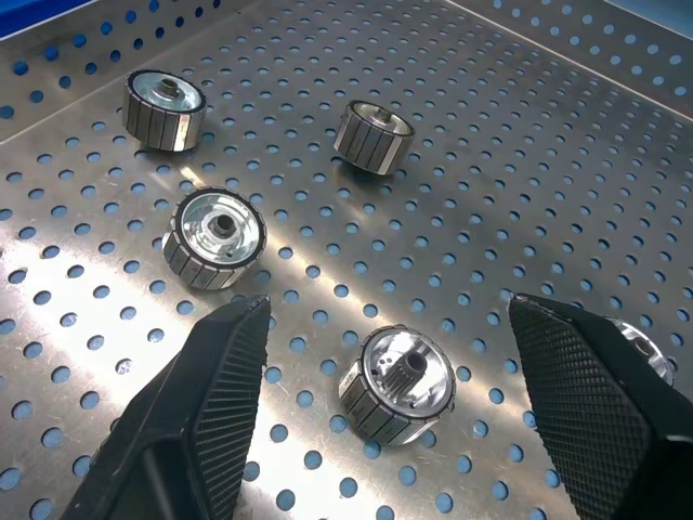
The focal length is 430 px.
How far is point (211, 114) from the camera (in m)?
0.239
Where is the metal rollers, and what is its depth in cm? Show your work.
Position in the image: (397, 388)
Edges: (354, 426), (436, 344)
Span in pixels = √((436 - 354)² + (426 - 344)²) = 116 px
True span ≈ 4.3 cm
Distance from the camera = focal length · true span / span in pixels = 430 · 4.3 / 116 = 15.9 cm
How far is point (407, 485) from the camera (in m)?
0.157
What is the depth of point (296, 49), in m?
0.284
